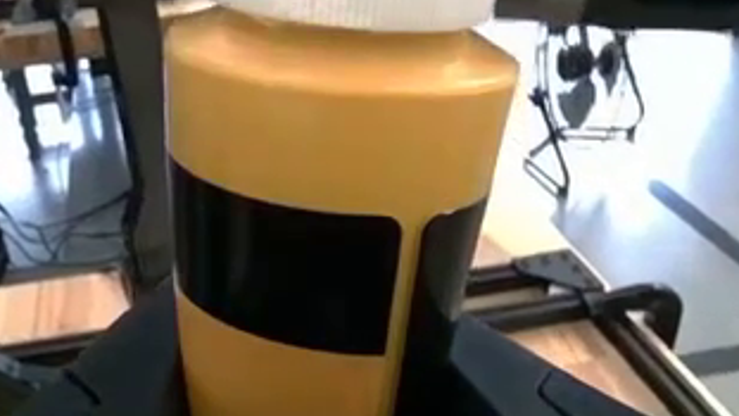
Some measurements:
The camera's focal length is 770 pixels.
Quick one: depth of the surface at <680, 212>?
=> About 2.43 meters
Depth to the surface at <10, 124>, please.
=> About 2.79 meters
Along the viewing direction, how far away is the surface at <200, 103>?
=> About 0.07 meters
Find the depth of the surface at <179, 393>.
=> About 0.08 meters
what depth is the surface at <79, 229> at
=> About 2.19 meters
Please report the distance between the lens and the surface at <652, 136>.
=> About 2.82 meters
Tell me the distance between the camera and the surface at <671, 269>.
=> About 2.20 meters
